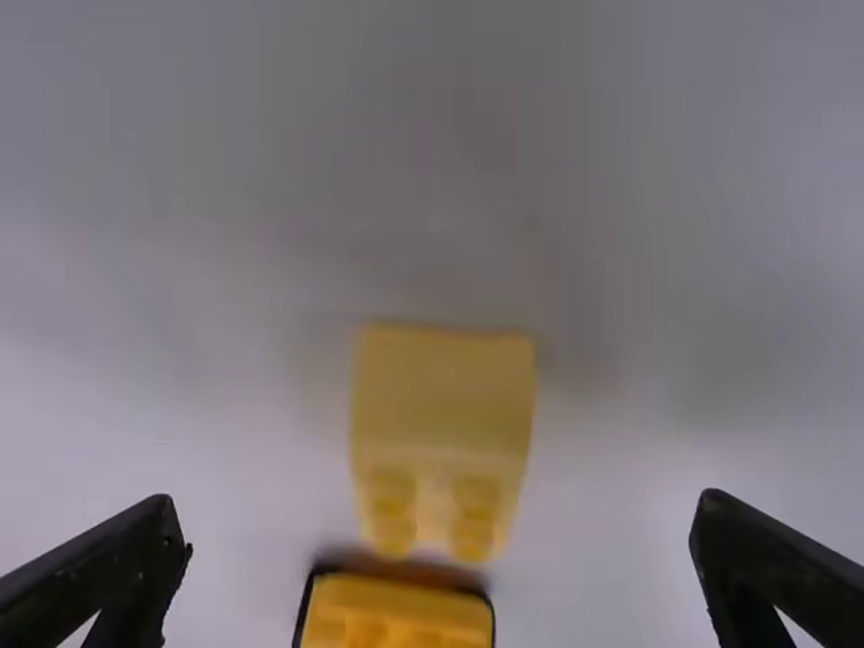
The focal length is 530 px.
**In 3D, how far are the fingertips from the yellow block at pixel column 444, row 392?**
approx. 1.0 inches

